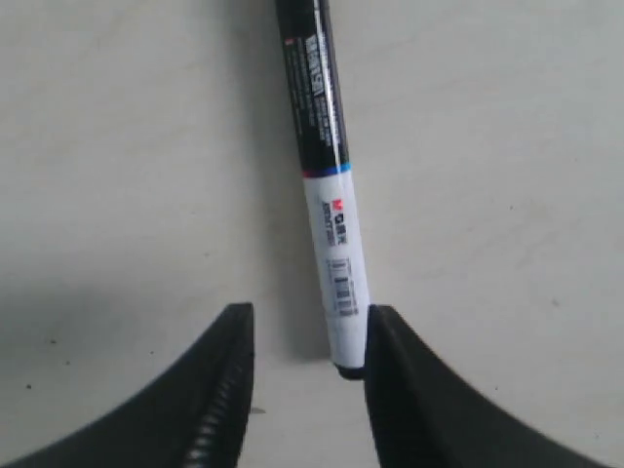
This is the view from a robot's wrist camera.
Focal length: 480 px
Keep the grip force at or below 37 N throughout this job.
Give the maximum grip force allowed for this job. 37 N
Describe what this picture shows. Two dark gripper fingers are open near the end of a black and white marker lying on a pale, speckled surface.
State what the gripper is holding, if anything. Nothing is held
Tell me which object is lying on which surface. A marker on a pale surface
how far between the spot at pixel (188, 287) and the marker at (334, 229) 5 centimetres
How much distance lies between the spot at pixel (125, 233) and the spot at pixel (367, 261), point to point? 8 centimetres
